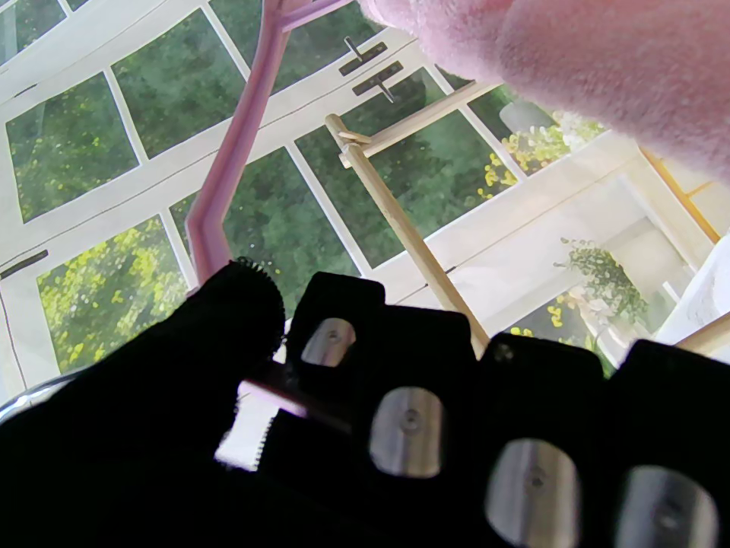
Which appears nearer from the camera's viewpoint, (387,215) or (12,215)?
(387,215)

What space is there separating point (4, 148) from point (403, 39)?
0.59m

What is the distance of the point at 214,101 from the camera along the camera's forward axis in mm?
584

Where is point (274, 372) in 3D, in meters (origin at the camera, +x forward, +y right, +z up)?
(0.080, -0.017, -0.019)

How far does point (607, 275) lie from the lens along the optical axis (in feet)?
1.51

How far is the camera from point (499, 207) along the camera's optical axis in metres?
0.48

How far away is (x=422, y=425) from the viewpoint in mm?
62

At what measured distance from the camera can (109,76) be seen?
628mm

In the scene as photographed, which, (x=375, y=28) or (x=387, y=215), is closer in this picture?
(x=387, y=215)

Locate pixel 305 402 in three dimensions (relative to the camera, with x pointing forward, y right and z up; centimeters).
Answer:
(7.5, -1.1, -2.3)

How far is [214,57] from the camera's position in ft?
1.99

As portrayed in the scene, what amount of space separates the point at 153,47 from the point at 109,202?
0.856ft

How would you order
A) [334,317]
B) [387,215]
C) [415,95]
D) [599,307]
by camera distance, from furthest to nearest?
1. [415,95]
2. [599,307]
3. [387,215]
4. [334,317]

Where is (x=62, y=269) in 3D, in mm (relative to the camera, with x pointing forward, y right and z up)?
(520, -374, 5)

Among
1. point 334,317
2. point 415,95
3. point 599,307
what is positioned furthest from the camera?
point 415,95

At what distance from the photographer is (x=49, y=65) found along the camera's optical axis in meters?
0.65

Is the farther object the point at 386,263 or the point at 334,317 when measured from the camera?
the point at 386,263

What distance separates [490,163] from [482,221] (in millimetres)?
78

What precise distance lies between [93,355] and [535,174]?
55.4 cm

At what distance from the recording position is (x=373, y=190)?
349 mm

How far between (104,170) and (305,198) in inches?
11.49

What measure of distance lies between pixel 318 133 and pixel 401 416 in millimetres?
519

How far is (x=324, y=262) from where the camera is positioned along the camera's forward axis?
0.47 metres
